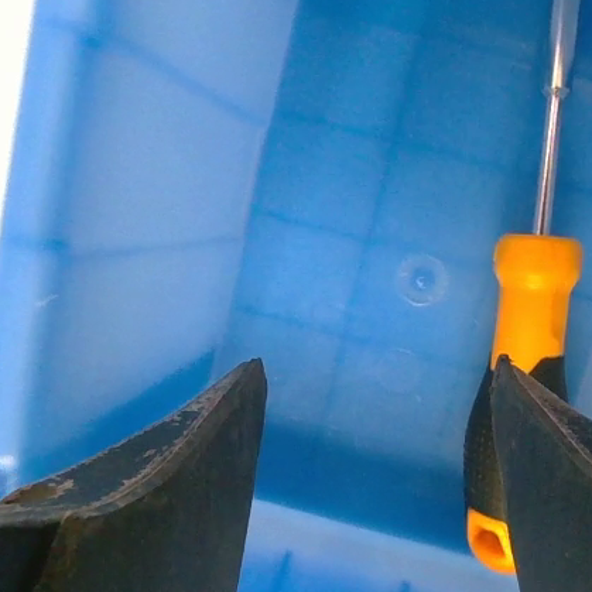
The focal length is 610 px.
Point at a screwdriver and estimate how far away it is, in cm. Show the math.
Pixel: (539, 259)
Endpoints: (495, 265), (577, 278)
Span in the image = √((577 - 495)² + (278 - 265)²) = 83 px
Actual span ≈ 2.4 cm
Distance from the camera = focal length × actual span / span in the image = 610 × 2.4 / 83 = 17.6 cm
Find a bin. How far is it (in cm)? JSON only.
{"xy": [280, 122], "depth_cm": 20.1}
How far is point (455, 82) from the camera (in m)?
0.196
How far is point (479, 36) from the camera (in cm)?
19.3
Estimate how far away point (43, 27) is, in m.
0.094
